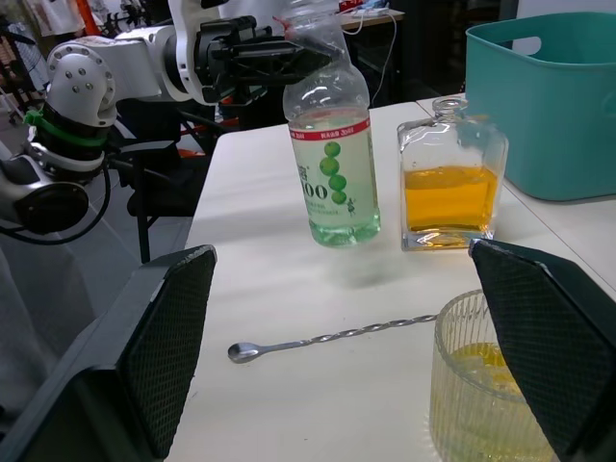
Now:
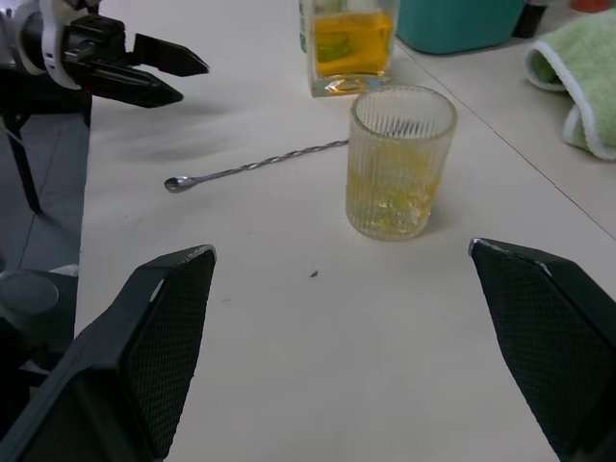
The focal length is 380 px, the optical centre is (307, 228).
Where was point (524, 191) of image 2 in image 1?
out of view
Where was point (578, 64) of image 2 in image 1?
out of view
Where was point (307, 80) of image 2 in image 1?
[398, 231]
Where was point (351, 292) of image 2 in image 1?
out of view
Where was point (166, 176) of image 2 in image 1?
[232, 340]
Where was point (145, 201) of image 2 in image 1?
[205, 371]
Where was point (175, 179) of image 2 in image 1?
[239, 346]
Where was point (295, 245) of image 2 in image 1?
out of view
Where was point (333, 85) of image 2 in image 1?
[427, 238]
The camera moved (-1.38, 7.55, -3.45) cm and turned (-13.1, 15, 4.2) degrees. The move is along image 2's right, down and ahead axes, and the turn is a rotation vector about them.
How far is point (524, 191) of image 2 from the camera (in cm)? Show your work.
Same point in image 1: out of view, so can't triangulate
Estimated depth ≈ 31.8 cm
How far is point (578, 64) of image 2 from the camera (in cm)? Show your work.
Same point in image 1: out of view, so can't triangulate
Estimated depth ≈ 35.2 cm
